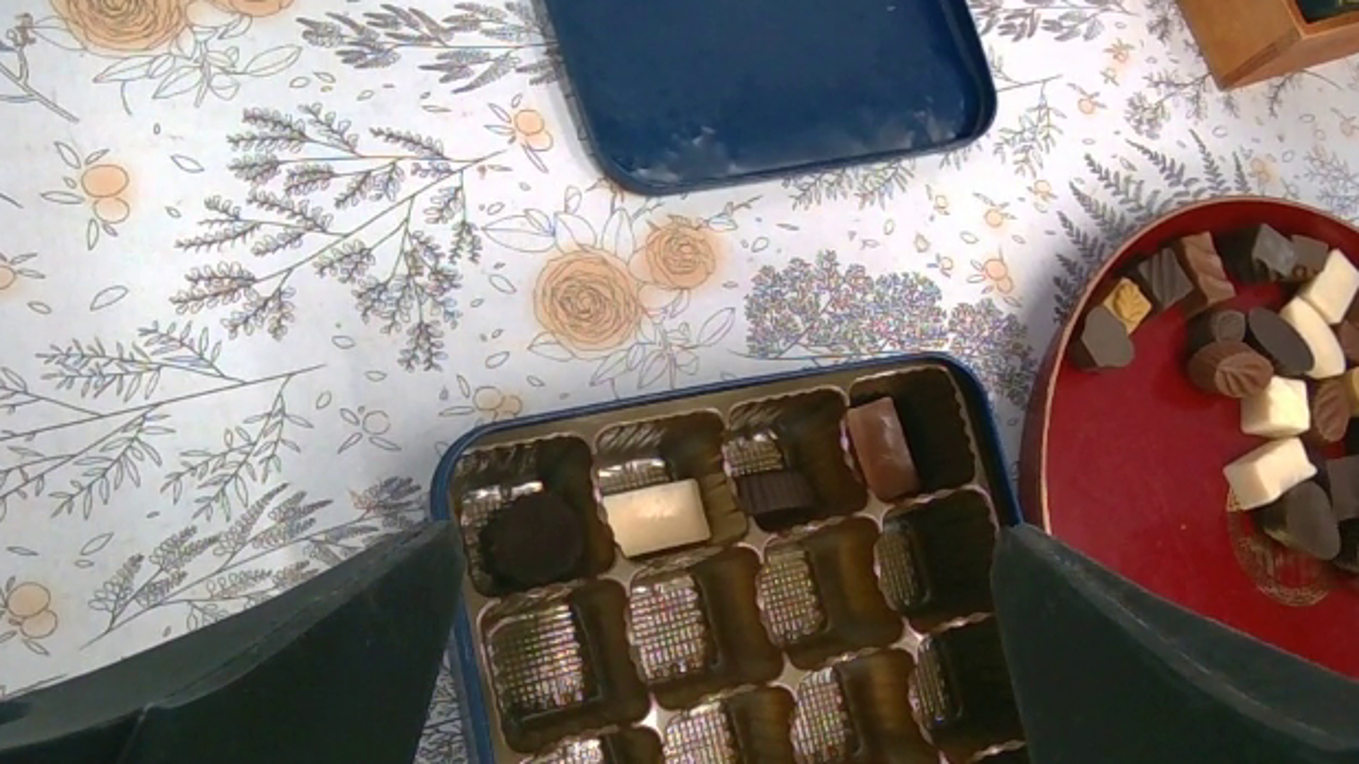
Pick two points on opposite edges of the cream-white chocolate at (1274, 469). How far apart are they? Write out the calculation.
Physical span ≈ 3.8 cm
Opposite edges: (1232, 493), (1305, 453)
Span in the image = √((1305 − 1232)² + (493 − 453)²) = 83 px
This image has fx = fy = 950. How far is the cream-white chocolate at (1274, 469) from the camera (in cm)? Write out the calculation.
Depth = focal length × physical span ÷ span in the image = 950 × 3.8 ÷ 83 = 43.5 cm
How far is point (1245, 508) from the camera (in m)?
0.413
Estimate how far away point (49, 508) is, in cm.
27.1
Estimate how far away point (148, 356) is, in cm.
28.8
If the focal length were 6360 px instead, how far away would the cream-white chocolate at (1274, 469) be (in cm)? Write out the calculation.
Depth = focal length × physical span ÷ span in the image = 6360 × 3.8 ÷ 83 = 291.2 cm
